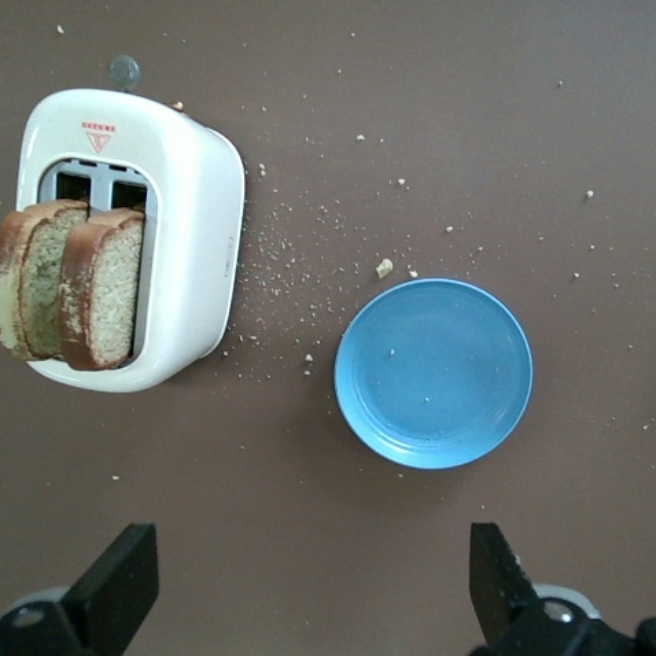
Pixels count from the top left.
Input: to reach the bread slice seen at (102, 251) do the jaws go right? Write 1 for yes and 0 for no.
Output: 0
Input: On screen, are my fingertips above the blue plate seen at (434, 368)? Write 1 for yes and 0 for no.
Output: 0.
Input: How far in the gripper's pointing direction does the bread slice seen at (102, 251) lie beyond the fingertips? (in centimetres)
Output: Roughly 17.4 centimetres.
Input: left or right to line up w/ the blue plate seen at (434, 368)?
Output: Going by the photo, right.
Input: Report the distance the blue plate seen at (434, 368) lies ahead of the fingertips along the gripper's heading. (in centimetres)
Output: About 38.8 centimetres.
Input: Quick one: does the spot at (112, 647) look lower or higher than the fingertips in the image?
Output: The spot at (112, 647) is lower in the image.
